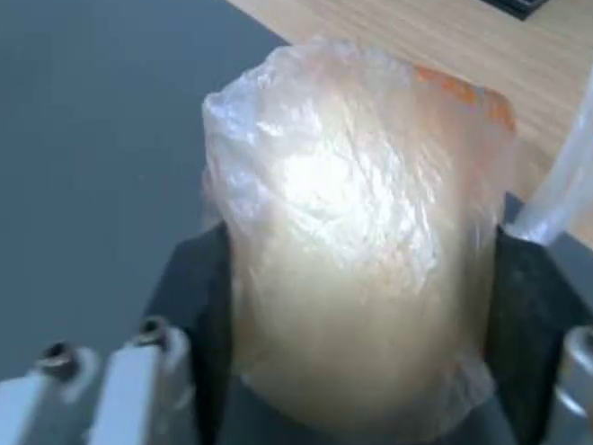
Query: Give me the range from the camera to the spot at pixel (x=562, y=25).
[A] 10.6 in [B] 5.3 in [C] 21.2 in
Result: A
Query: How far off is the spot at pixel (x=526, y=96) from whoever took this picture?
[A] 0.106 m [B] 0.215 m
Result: B
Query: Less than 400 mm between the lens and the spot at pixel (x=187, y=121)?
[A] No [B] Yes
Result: B
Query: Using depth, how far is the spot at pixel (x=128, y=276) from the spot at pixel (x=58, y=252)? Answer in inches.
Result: 1.0 in
